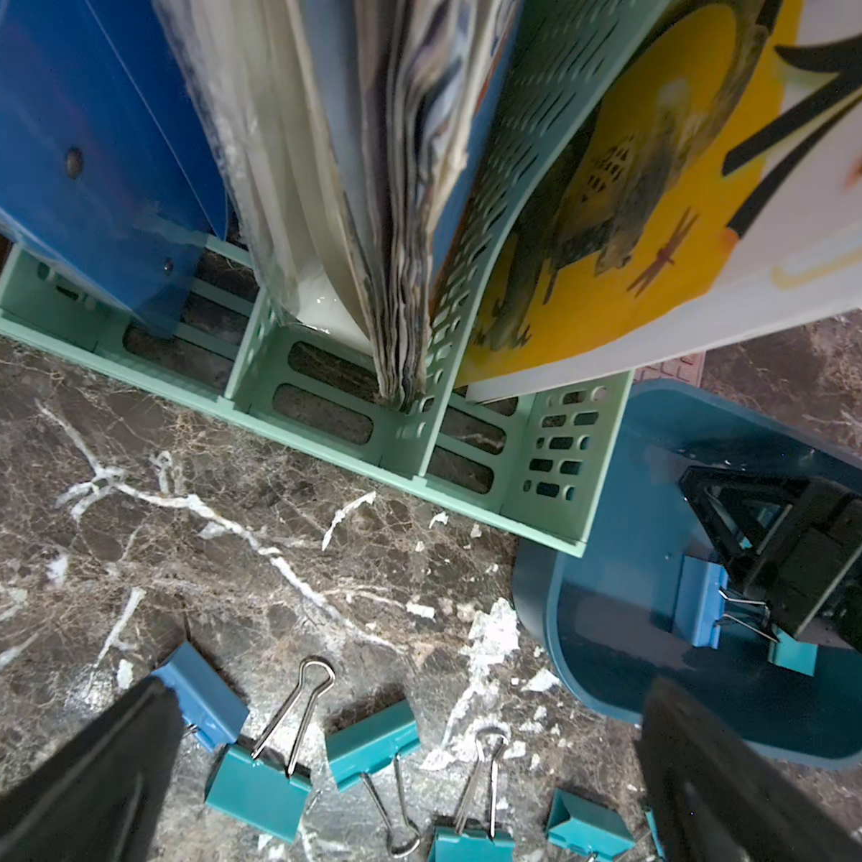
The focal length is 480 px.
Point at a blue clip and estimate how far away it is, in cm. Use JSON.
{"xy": [212, 710], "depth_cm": 24.0}
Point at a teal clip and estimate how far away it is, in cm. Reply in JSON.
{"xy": [260, 791], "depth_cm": 25.2}
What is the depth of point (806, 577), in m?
0.216
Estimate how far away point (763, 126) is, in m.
0.112
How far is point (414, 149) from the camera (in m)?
0.079
